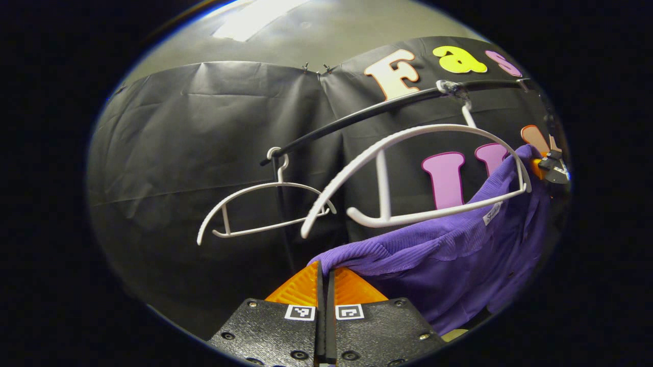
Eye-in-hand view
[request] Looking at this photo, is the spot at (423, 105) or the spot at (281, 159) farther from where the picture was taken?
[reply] the spot at (423, 105)
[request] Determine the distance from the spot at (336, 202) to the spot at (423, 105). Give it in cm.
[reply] around 52cm
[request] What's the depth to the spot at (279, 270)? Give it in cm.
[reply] around 41cm
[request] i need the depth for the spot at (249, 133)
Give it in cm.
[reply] around 45cm
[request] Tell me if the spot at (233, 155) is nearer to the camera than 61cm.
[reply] yes
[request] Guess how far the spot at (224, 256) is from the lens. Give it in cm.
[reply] around 34cm
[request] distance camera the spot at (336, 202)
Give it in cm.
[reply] around 62cm
